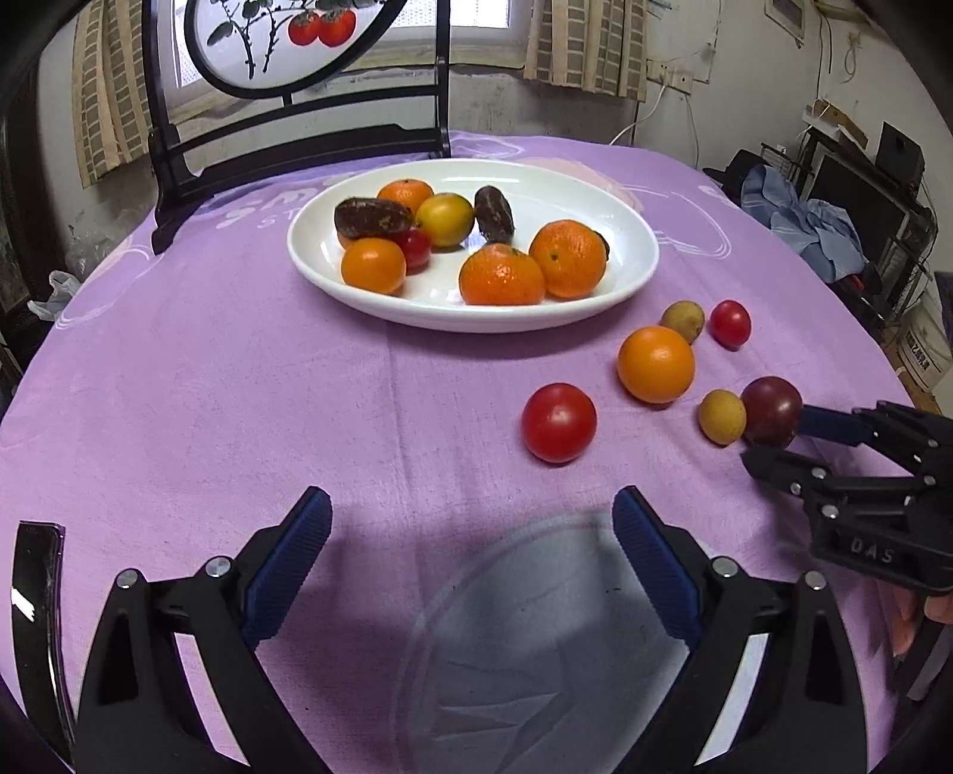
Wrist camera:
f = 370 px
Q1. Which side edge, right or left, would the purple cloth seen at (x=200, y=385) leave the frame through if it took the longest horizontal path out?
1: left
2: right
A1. 2

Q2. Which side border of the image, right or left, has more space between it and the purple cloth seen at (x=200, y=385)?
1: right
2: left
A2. 1

